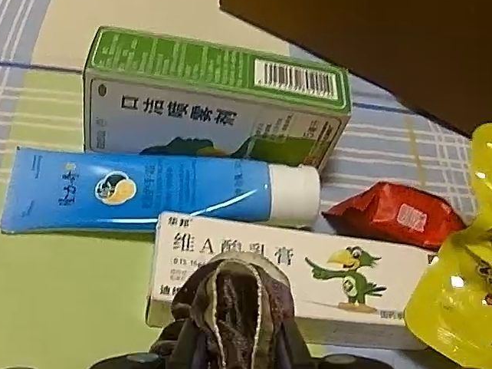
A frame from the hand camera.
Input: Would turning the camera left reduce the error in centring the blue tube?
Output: yes
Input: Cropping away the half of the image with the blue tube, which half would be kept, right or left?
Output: right
